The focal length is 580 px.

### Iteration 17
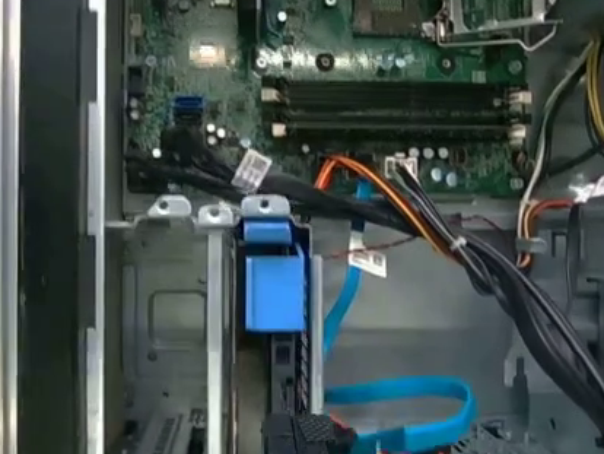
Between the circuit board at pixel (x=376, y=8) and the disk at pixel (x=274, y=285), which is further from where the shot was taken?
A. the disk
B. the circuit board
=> B
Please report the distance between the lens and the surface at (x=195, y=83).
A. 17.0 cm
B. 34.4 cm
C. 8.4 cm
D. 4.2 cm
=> B

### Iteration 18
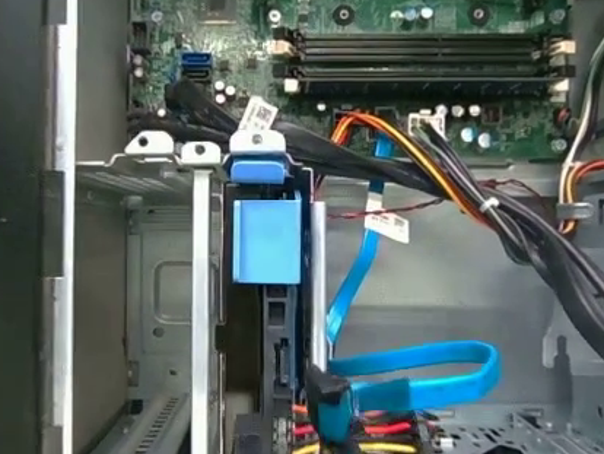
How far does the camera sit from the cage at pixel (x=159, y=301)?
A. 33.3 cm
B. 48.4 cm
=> A

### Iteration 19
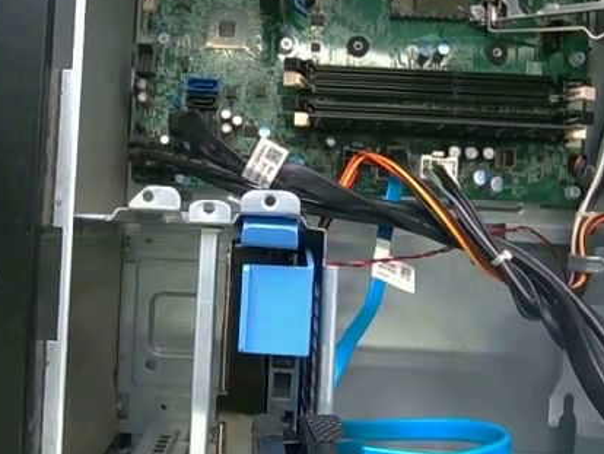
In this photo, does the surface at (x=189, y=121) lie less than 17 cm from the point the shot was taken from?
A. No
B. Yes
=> A
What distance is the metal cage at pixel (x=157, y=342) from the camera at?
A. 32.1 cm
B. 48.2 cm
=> A

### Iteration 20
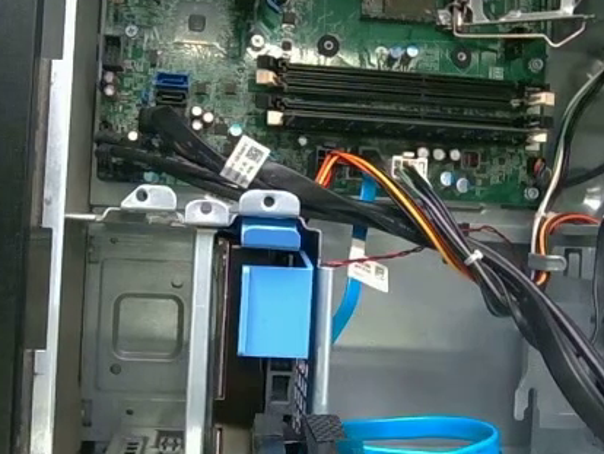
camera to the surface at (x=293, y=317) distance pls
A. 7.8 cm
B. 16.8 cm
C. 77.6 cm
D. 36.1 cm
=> B
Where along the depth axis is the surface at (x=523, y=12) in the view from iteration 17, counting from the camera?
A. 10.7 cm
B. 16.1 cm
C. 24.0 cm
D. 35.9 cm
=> D
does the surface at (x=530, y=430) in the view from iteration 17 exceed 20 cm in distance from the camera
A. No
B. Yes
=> B
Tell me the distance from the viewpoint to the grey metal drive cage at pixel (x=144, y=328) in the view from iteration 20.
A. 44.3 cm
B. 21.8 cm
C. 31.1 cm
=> C
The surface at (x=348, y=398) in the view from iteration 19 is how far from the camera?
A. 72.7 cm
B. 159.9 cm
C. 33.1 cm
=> C
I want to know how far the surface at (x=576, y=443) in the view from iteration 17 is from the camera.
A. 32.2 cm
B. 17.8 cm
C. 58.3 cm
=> A
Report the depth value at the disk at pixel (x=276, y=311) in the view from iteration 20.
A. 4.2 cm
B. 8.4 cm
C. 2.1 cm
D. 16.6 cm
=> D
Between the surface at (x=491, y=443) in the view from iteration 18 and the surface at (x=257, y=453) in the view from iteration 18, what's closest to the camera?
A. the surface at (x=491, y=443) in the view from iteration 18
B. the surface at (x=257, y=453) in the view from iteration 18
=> B
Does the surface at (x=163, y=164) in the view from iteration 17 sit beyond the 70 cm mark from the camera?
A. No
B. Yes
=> A
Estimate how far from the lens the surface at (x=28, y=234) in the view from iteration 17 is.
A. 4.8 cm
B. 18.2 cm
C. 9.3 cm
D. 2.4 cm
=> B
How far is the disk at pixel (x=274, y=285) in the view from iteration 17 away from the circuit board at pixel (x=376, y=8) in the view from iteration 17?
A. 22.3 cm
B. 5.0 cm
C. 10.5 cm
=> A
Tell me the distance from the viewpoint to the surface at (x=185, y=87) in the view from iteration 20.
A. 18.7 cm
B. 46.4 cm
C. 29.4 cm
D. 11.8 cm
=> C
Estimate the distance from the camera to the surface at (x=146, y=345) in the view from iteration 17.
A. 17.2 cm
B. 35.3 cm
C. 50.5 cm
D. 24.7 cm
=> B
